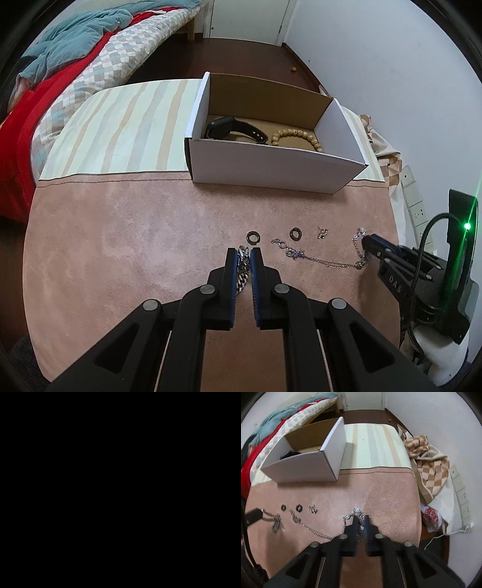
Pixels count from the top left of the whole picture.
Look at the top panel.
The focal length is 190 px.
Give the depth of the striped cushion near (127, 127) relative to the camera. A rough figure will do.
8 inches
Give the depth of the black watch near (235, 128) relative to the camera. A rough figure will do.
9 inches
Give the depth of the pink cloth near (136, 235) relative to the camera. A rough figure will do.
6 inches
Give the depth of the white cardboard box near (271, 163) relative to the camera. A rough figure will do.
6 inches
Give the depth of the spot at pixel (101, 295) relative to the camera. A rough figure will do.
5 inches
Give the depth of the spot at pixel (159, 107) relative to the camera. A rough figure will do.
9 inches
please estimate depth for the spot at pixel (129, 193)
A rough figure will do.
7 inches
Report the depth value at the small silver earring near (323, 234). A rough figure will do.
8 inches
